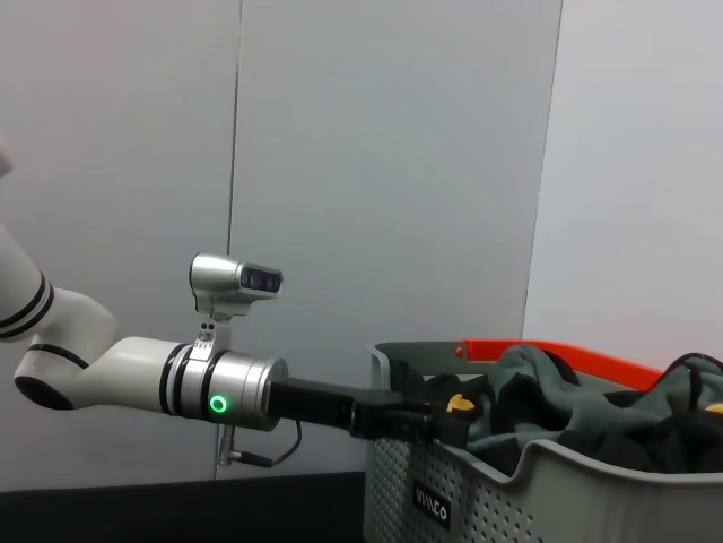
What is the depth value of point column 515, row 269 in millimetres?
913
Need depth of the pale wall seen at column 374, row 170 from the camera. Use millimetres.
825
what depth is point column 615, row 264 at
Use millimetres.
778
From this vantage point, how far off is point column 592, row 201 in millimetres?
819
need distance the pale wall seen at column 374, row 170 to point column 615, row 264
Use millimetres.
298
